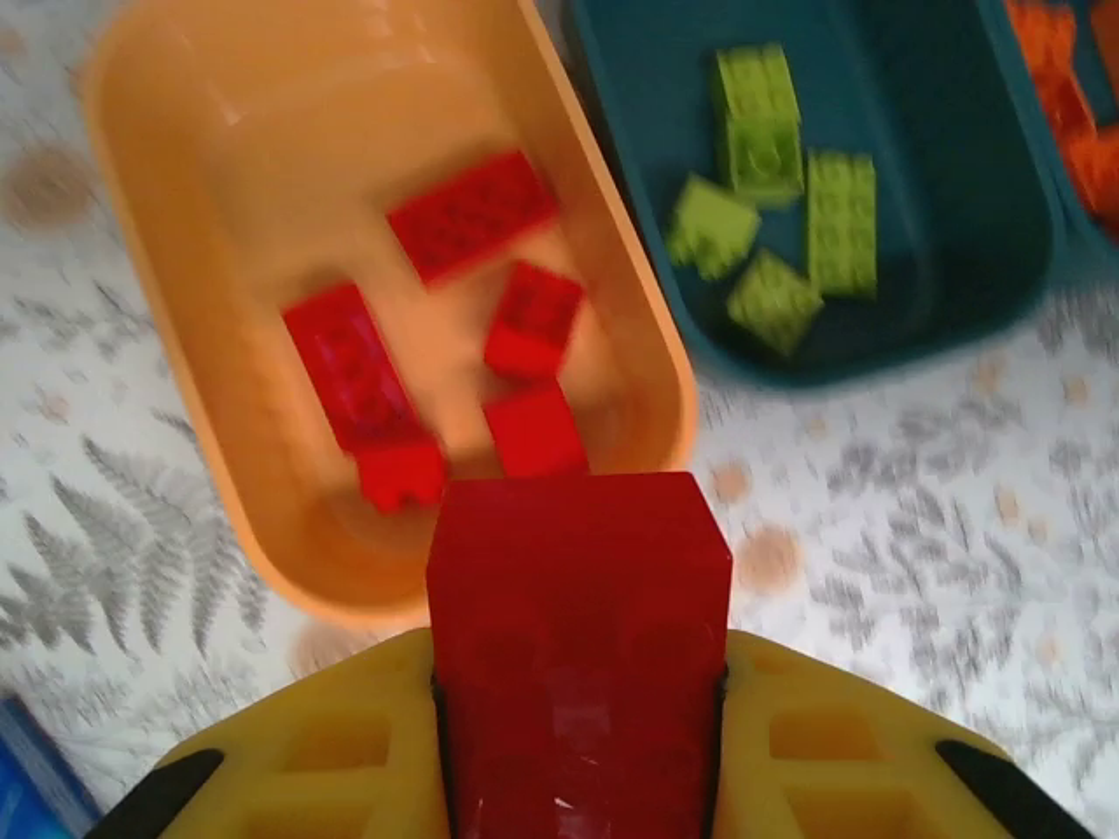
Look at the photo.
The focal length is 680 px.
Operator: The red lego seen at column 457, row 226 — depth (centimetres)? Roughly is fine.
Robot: 28
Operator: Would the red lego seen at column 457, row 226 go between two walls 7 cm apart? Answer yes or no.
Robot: yes
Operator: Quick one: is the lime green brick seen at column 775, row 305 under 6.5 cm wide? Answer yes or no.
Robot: yes
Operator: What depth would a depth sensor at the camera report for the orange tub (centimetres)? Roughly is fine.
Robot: 29
